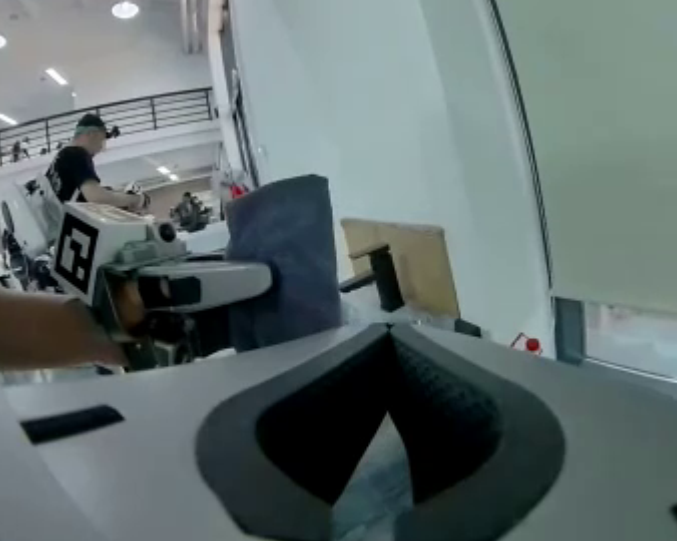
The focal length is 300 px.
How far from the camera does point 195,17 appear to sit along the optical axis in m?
4.48

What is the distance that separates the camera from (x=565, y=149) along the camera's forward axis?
0.49m

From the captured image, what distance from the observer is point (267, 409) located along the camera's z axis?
6.7 cm

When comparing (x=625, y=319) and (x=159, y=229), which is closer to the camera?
(x=159, y=229)

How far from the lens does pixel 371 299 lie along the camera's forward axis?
0.90 meters

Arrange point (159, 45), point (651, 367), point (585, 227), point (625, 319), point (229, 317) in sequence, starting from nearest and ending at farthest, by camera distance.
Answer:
point (229, 317)
point (585, 227)
point (651, 367)
point (625, 319)
point (159, 45)

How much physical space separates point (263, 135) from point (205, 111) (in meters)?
5.29

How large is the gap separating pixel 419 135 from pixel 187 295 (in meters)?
0.57

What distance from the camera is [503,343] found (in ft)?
2.17

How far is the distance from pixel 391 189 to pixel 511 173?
0.32 meters

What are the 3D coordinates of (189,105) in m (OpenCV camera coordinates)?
(-3.528, -3.463, 5.950)

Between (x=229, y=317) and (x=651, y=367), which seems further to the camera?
(x=651, y=367)

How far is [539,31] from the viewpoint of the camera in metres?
0.41

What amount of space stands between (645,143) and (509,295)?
0.44 metres

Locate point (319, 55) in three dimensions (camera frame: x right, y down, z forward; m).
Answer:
(-0.099, -0.771, 0.925)

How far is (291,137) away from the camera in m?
1.50

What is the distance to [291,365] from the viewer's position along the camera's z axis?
85 millimetres

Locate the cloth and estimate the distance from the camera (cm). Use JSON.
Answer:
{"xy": [279, 249], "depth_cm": 22.6}
